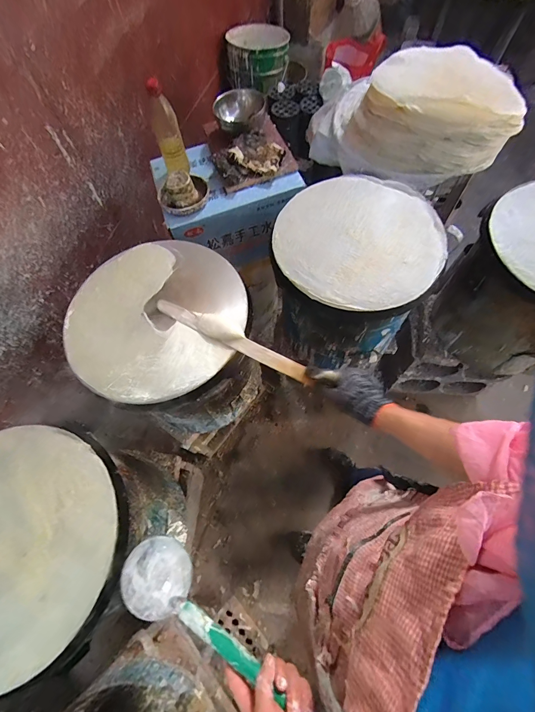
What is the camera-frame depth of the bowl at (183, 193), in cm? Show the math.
Edges: (158, 193), (209, 193)
Real size across the line of sight ≈ 13.3 cm
Apparent size = 209 − 158 = 51 px
Focal length ≈ 330 px
Depth = focal length × real size / apparent size = 330 × 13.3 / 51 = 86.1 cm
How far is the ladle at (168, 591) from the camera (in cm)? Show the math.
Edges: (154, 535), (253, 686)
Real size across the line of sight ≈ 22.3 cm
Apparent size = √((253 − 154)² + (686 − 535)²) = 181 px
Depth = focal length × real size / apparent size = 330 × 22.3 / 181 = 40.7 cm
